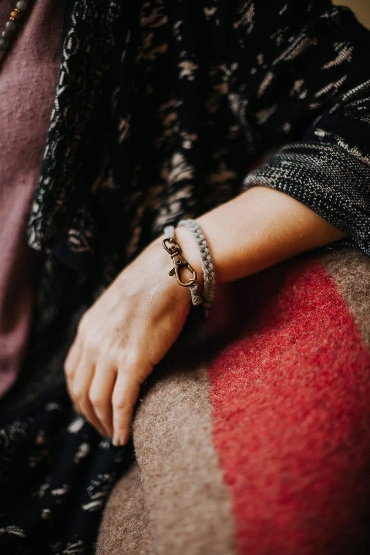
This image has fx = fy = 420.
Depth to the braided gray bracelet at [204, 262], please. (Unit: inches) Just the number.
10.4
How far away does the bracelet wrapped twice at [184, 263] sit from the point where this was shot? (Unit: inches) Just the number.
10.5
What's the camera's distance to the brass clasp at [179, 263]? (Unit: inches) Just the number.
10.5
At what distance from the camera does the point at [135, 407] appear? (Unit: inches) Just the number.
10.9
